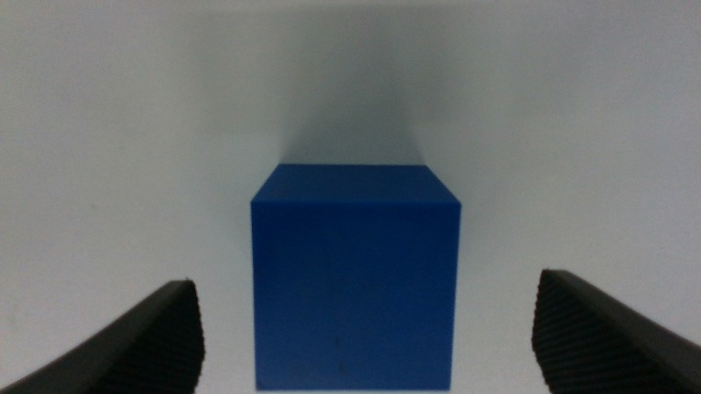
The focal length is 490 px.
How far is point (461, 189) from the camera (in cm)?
16.8
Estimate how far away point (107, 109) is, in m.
0.165
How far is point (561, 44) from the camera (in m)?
0.156
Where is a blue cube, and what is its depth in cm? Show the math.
Position in the image: (354, 287)
Edge pixels: (254, 276), (455, 276)
Size in pixels = 455 - 254 = 201 px
Real size ≈ 5.2 cm
Distance = focal length * real size / size in pixels = 490 * 5.2 / 201 = 12.7 cm
